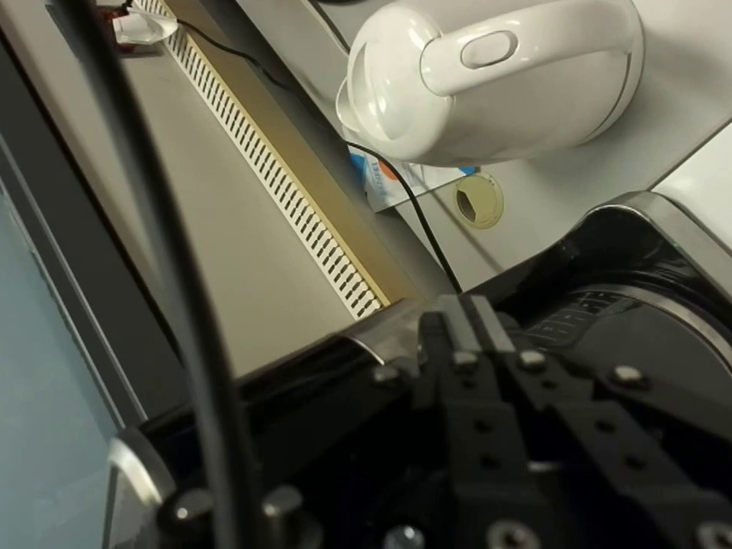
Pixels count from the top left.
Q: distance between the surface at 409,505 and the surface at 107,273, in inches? ~21.6 in
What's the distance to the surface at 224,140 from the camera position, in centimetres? ~76.4 cm
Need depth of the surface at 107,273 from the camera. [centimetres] ~56.6 cm
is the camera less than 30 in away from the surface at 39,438 yep
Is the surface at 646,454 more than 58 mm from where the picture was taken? yep
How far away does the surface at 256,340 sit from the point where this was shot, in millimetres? ~613 mm
